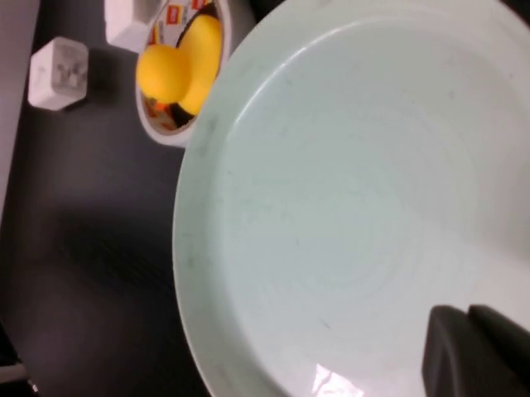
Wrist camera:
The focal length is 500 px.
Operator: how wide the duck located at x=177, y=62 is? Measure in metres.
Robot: 0.042
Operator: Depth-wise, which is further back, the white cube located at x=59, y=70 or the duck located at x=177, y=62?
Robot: white cube
